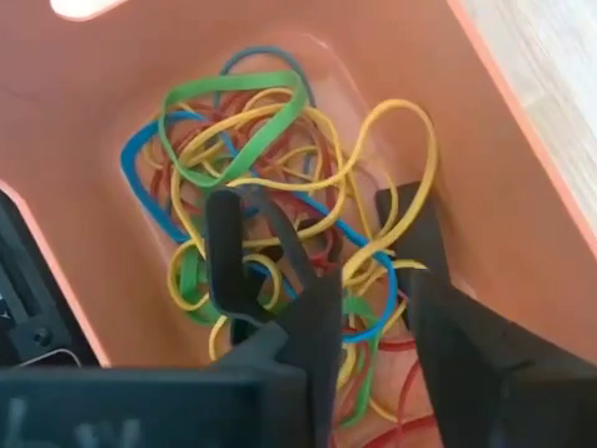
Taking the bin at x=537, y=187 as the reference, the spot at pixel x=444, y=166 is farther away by 45 millimeters.
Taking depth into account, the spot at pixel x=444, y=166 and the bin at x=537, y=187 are 47 millimeters apart.
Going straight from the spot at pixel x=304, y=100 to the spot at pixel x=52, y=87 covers 88 millimeters.
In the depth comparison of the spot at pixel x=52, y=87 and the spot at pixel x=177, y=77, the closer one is the spot at pixel x=52, y=87.
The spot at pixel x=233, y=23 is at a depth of 164 millimeters.
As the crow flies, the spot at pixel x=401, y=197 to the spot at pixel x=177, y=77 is 106 millimeters.
